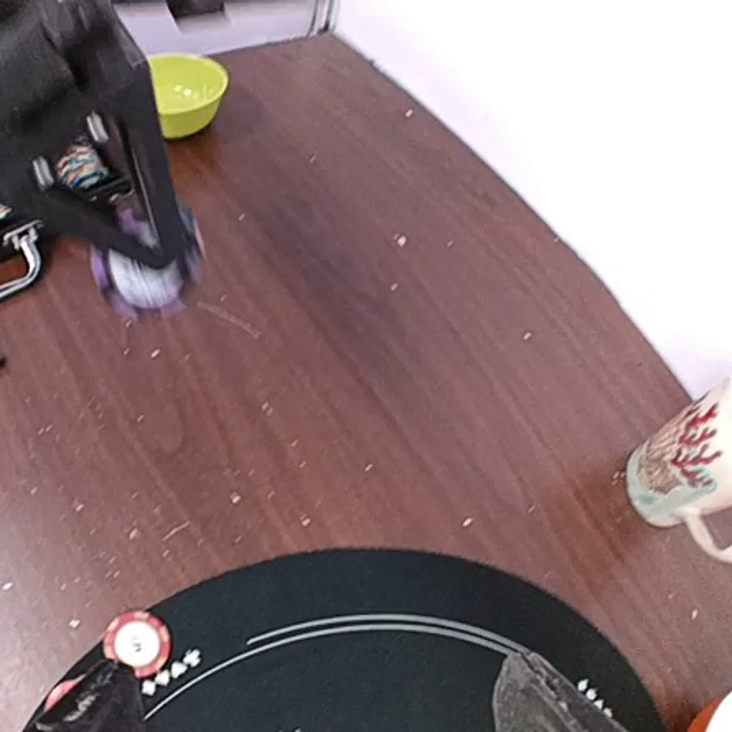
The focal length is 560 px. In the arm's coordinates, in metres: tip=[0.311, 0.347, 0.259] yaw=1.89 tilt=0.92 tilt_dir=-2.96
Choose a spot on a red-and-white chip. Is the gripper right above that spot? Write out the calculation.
Red-and-white chip: at (136, 642)
Where the gripper would land: (249, 680)
Gap right in the image ~ -0.067 m
Gap up in the image ~ 0.020 m
Image right, in the arm's axes = (cos(yaw), sin(yaw)) = (cos(1.89), sin(1.89)) = (-0.314, 0.949)
Image up, in the arm's axes = (-sin(yaw), cos(yaw)) = (-0.949, -0.314)
Move = gap right * image right + gap up * image up = -0.067 * (-0.314, 0.949) + 0.020 * (-0.949, -0.314) = (0.002, -0.070) m
New position = tip + move = (0.311, 0.347) + (0.002, -0.070) = (0.313, 0.277) m
Distance to move = sqrt(0.002**2 + (-0.070)**2) = 0.070 m
Lined up (within 0.02 m)? 0.070 >= 0.02, so no
